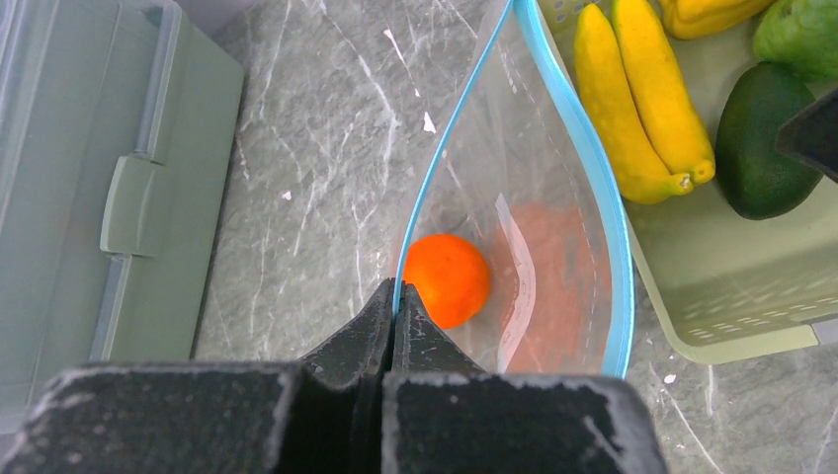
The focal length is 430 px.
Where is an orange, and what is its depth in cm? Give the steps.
Position in the image: (446, 267)
Opposite edges: (422, 238), (475, 313)
Apparent size = sqrt((475 - 422)^2 + (313 - 238)^2) = 92 px
Real size: about 7.2 cm
Distance from the camera = focal length * real size / apparent size = 430 * 7.2 / 92 = 33.7 cm
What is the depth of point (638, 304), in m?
0.325
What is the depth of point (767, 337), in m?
0.223
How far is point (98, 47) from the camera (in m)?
0.376
